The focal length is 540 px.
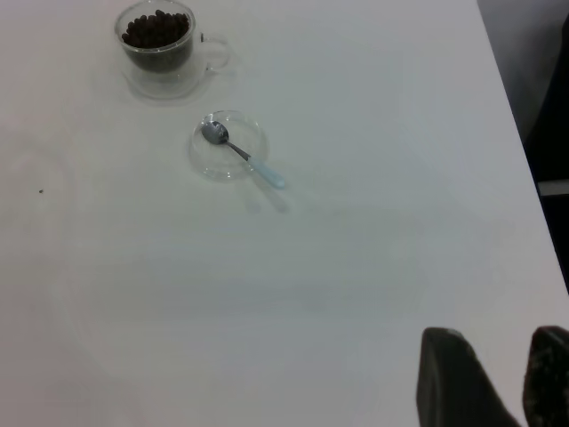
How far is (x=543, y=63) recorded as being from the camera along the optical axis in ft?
3.485

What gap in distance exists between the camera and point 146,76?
2.093 feet

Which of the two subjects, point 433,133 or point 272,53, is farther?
point 272,53

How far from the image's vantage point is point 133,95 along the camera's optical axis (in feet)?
2.046

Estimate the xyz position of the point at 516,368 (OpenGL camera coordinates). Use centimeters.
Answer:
(19.8, -12.5, -46.0)

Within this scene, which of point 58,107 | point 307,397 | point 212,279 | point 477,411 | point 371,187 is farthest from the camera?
point 58,107

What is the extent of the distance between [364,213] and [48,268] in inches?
12.07

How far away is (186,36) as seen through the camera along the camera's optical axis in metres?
0.584

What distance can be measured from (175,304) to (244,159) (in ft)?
0.573

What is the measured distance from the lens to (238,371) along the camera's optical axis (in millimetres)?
460

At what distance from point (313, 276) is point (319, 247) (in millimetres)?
31

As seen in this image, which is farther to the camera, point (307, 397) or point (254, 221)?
point (254, 221)

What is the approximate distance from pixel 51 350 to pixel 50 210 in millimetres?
146

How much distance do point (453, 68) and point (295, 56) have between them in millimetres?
188

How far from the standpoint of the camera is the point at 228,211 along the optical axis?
1.781ft

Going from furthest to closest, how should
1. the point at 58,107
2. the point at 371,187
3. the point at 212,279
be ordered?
the point at 58,107 > the point at 371,187 > the point at 212,279

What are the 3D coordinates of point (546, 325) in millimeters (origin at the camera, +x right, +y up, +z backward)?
(232, -92, -478)

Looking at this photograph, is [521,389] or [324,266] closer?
[521,389]

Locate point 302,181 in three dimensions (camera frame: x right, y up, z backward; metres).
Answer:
(0.023, 0.039, -0.561)

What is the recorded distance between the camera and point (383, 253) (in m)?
0.518

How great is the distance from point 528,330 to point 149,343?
0.330 metres

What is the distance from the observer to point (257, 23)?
68.6 cm

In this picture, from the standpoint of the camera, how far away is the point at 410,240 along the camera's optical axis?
1.720 feet
